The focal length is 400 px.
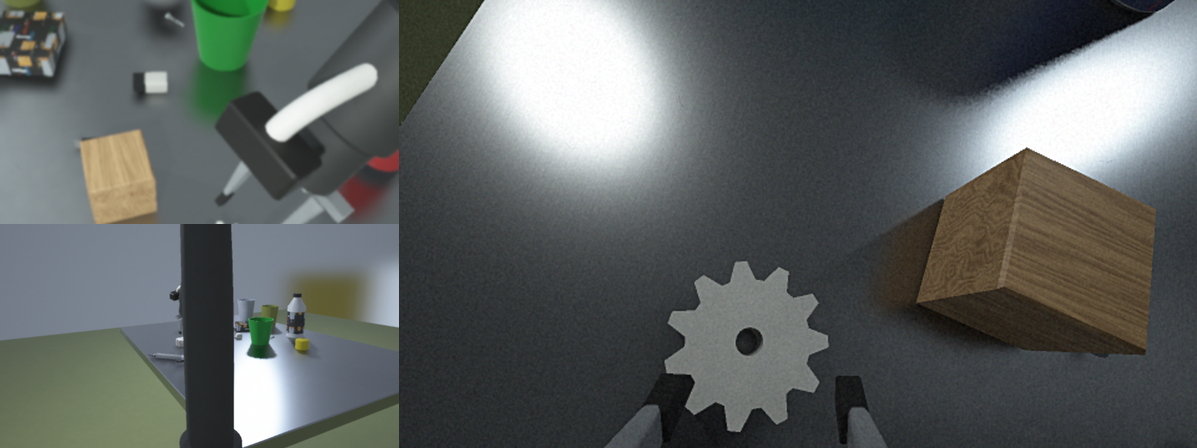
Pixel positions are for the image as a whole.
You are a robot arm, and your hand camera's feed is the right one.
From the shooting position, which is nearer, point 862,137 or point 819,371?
point 819,371

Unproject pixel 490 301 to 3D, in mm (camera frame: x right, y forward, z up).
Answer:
(-110, 143, -28)

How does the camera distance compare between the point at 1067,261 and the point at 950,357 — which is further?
the point at 950,357

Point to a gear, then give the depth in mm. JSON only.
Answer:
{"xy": [736, 370], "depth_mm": 133}

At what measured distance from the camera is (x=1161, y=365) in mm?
192

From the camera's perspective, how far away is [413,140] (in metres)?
0.15

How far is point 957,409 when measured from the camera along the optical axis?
0.545 feet

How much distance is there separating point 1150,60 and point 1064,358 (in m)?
0.21

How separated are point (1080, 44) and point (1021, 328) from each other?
0.644ft

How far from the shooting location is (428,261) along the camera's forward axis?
142 millimetres

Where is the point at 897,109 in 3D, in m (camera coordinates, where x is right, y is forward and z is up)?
(0.051, 0.202, 0.059)

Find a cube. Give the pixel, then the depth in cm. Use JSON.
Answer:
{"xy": [1044, 258], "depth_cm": 13.0}

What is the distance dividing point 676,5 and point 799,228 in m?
0.12

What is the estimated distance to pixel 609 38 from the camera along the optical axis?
0.18 meters

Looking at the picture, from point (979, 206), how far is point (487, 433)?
19.3 centimetres

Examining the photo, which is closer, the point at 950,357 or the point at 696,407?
the point at 696,407

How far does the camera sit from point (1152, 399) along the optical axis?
0.611 ft

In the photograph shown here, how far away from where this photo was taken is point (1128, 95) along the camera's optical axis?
0.785 feet

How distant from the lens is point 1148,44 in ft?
0.84
